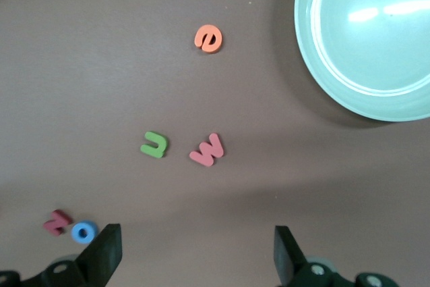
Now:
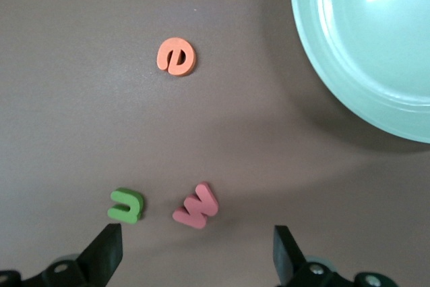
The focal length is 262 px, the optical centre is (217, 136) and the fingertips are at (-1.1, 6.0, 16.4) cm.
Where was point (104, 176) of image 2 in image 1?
[141, 120]
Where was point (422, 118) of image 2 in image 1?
[372, 103]
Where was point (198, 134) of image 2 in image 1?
[216, 96]
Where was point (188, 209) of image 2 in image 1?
[201, 150]
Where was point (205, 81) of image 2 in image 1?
[226, 59]
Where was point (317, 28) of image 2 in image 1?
[309, 33]
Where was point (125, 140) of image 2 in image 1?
[160, 95]
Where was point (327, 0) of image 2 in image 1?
[317, 14]
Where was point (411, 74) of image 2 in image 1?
[367, 73]
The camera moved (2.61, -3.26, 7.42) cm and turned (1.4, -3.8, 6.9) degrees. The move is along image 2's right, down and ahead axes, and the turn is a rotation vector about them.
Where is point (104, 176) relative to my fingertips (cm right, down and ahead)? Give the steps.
Same point in image 1: (141, 120)
Lens distortion: small
Corrected for the turn = (141, 120) rotated by (-1.4, 3.8, -6.9) degrees = (159, 135)
Parallax in x = 159 − 104 = 55 px
Pixels from centre = 159 − 217 = -58 px
Depth = (focal length × move right − pixels from centre × move ahead) / parallax = (262 × 2.61 − (-58) × 7.42) / 55 = (683.82 − (-430.36)) / 55 = 1114.18 / 55 = 20.3 cm
Right of the camera = (x − centre x) × depth / focal length = (104 − 217) × 20.3 / 262 = -8.8 cm
Down from the camera = (y − centre y) × depth / focal length = (176 − 136) × 20.3 / 262 = 3.1 cm
From the fingertips = (right, down, depth) − fingertips = (-8.8, 3.1, 20.3) − (-1.1, 6.0, 16.4) = (-7.7, -2.9, 3.9) cm
Between the fingers? no
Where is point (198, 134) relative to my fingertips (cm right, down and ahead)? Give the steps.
Same point in image 1: (216, 96)
Lens distortion: small
Corrected for the turn = (216, 96) rotated by (-1.4, 3.8, -6.9) degrees = (229, 102)
Parallax in y = 102 − 134 = -32 px
Pixels from centre = 102 − 136 = -34 px
Depth = (focal length × move down − pixels from centre × move ahead) / parallax = (262 × (-3.26) − (-34) × 7.42) / (-32) = (-854.12 − (-252.28)) / (-32) = -601.84 / (-32) = 18.8 cm
Right of the camera = (x − centre x) × depth / focal length = (198 − 217) × 18.8 / 262 = -1.4 cm
Down from the camera = (y − centre y) × depth / focal length = (134 − 136) × 18.8 / 262 = -0.1 cm
From the fingertips = (right, down, depth) − fingertips = (-1.4, -0.1, 18.8) − (-1.1, 6.0, 16.4) = (-0.3, -6.1, 2.4) cm
Between the fingers? no
